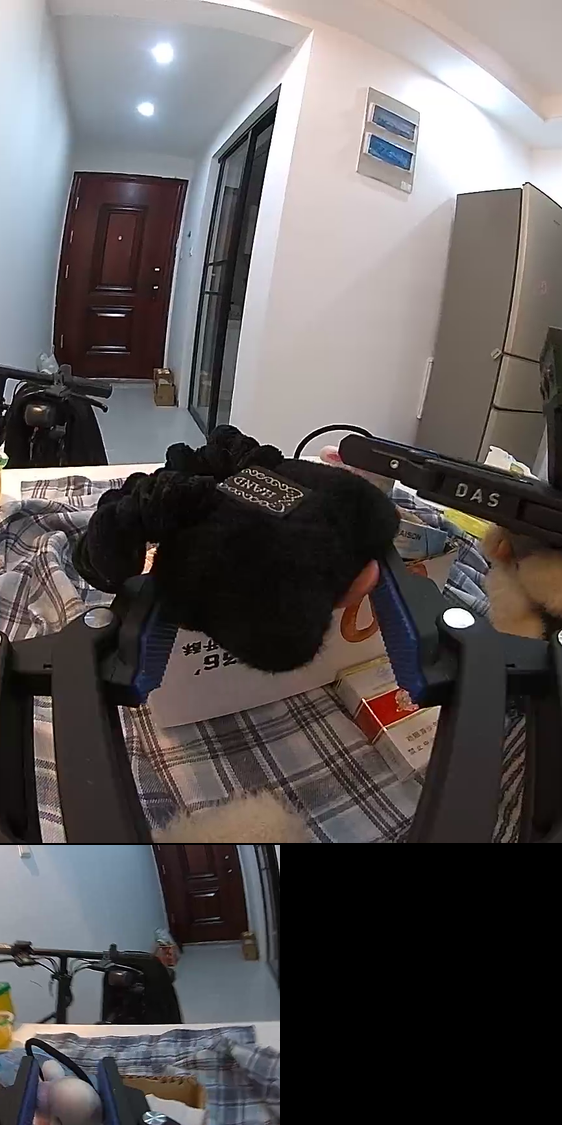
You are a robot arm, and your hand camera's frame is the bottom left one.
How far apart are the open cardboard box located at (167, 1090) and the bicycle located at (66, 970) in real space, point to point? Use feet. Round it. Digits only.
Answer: 2
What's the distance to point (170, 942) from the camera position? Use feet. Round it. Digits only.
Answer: 11
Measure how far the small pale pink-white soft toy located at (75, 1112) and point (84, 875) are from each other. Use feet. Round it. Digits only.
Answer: 6
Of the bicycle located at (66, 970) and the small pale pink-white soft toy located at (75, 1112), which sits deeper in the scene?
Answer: bicycle
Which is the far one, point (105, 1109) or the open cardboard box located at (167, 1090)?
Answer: open cardboard box located at (167, 1090)
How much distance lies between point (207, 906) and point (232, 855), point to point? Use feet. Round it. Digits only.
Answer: 3
